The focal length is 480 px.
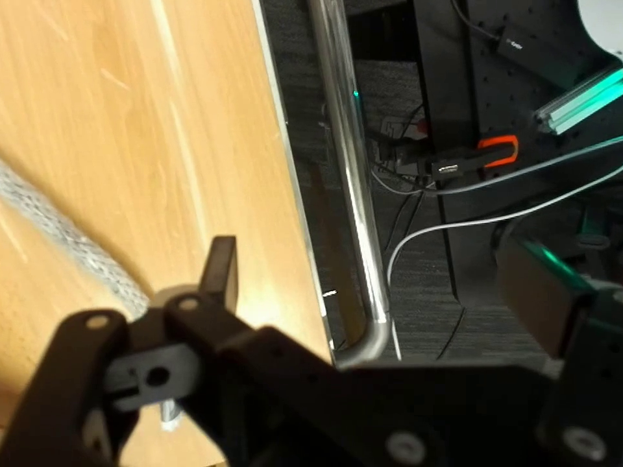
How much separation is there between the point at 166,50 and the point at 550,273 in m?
0.26

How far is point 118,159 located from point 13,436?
10.20 inches

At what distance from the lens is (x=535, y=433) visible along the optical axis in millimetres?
75

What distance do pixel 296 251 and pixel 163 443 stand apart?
185 millimetres

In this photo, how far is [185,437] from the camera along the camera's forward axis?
1.213 ft

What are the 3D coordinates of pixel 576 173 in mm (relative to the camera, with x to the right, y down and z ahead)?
(275, -62, 508)

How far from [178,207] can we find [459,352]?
1.48m

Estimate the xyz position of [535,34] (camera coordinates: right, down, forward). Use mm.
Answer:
(205, -183, 447)

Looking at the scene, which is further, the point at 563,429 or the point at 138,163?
the point at 138,163

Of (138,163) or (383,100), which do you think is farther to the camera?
(383,100)

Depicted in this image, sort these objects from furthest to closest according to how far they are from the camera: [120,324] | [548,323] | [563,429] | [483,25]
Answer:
[483,25]
[548,323]
[120,324]
[563,429]

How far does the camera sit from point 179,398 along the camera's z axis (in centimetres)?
11.5

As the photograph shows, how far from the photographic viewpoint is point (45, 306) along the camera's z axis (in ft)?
1.05

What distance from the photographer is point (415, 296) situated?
150.8 cm

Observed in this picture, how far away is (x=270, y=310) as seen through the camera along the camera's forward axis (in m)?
0.36

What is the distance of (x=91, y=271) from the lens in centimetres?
30.7

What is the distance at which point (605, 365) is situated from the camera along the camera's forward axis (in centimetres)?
8.8

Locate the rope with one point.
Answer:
[24, 195]
